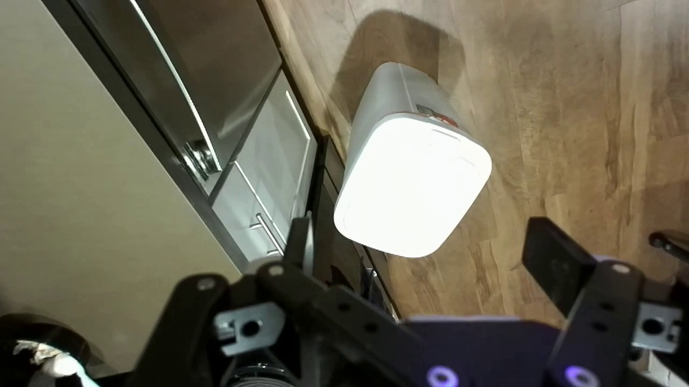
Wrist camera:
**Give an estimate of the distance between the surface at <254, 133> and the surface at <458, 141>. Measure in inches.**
around 18.5 inches

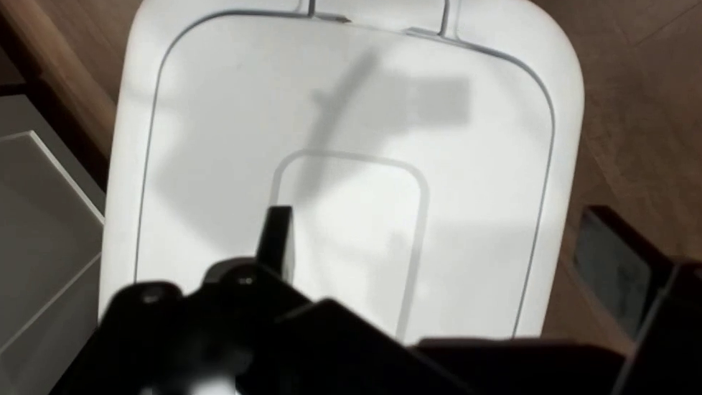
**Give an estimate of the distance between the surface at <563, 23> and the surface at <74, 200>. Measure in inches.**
around 33.2 inches

